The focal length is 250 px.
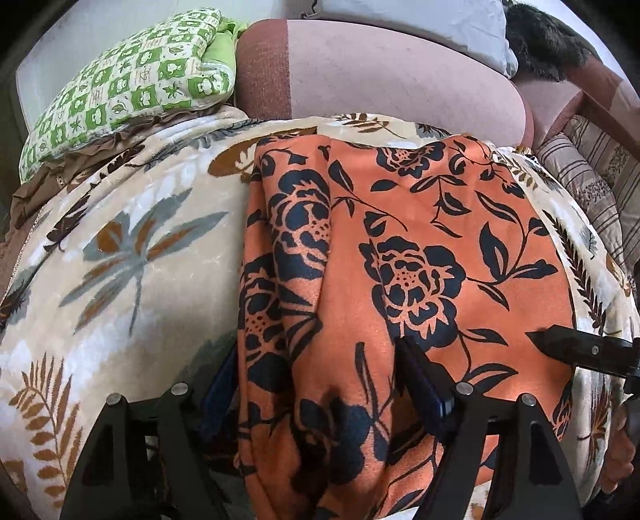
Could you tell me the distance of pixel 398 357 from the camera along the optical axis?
0.318ft

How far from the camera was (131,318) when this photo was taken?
13.8cm

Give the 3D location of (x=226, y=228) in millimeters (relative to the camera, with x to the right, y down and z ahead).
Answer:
(-78, -39, 193)

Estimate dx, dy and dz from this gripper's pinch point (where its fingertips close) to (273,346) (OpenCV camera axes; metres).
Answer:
(-0.019, -0.006, -0.035)

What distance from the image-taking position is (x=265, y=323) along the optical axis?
3.98 inches

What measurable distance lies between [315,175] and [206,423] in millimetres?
124

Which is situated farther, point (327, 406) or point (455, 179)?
point (455, 179)

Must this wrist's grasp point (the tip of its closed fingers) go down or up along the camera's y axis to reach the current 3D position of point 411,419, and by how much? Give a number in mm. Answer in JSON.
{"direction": "down", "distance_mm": 27}

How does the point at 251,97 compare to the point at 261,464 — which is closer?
the point at 261,464

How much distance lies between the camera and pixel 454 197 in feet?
0.505

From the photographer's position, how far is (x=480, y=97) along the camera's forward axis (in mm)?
353

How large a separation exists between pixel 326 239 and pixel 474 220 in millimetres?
114

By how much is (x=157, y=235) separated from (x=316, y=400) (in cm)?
19.8

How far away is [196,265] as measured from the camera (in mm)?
169

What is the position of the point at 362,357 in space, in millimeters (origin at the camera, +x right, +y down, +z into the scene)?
(15, 28, 80)

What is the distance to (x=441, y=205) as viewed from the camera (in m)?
0.155

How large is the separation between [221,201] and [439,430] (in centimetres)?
23.4

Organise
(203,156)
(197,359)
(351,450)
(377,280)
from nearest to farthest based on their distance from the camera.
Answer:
1. (351,450)
2. (377,280)
3. (197,359)
4. (203,156)

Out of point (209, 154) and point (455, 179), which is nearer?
point (455, 179)

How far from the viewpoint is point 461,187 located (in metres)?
0.156

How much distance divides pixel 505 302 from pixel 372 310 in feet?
0.320

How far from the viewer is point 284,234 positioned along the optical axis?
10.2 cm

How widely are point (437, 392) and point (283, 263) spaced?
0.248 feet

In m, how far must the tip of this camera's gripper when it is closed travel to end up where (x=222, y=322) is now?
0.064

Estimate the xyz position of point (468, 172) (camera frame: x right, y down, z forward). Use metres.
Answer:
(0.122, -0.084, 0.160)

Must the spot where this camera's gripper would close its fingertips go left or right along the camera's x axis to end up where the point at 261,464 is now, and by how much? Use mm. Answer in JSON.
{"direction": "left", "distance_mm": 22}

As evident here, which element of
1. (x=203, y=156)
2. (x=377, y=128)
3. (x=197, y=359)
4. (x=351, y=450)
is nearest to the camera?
(x=351, y=450)
